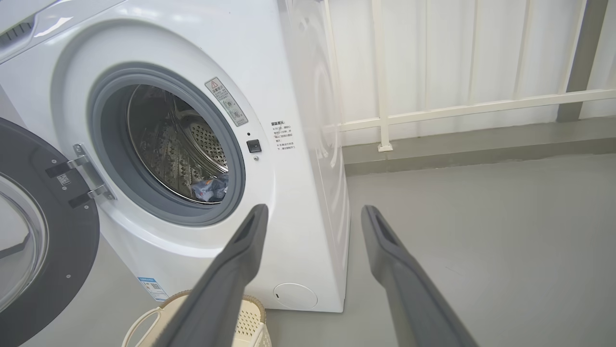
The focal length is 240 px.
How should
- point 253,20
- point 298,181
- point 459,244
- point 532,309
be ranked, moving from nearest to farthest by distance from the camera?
point 253,20
point 298,181
point 532,309
point 459,244

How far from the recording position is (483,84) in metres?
1.00

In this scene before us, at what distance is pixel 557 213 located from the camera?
0.70 meters

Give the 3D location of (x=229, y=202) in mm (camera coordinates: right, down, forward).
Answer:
(-153, 58, 474)

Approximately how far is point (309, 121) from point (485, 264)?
620mm

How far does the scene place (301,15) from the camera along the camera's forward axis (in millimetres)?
381

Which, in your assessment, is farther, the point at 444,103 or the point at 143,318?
the point at 444,103

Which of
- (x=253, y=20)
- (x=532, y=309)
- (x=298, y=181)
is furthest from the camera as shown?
(x=532, y=309)

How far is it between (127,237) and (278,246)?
1.295 feet

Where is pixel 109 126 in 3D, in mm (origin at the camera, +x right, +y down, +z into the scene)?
(-396, -97, 462)

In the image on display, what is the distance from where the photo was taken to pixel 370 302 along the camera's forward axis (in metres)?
0.58

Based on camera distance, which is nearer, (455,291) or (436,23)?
(455,291)

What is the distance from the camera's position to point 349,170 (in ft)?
3.82

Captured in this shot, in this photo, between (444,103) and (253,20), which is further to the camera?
(444,103)

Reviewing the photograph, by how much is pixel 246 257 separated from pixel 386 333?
572 mm

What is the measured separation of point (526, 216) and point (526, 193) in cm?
14.5

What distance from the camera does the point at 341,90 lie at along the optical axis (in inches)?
43.54

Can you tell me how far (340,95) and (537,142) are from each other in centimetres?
89.7

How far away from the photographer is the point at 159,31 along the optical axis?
0.33 metres

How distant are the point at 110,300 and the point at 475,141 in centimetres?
161.7

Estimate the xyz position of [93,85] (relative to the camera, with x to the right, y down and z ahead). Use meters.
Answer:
(-0.379, -0.158, 0.404)

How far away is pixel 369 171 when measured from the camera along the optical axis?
1155 millimetres

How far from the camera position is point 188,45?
0.34m
